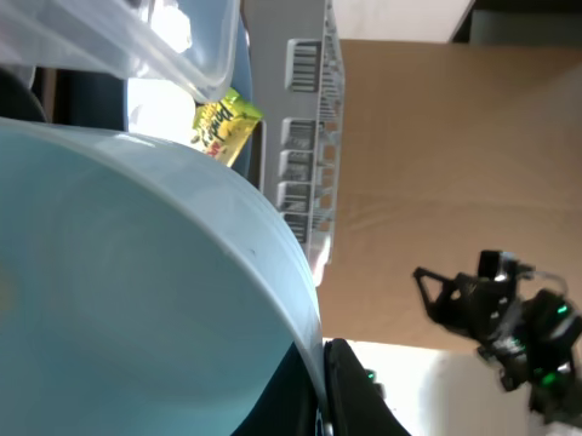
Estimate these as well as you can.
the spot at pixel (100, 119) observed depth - 7.6 inches
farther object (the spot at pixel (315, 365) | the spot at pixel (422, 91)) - the spot at pixel (422, 91)
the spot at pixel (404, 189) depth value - 40.7 inches
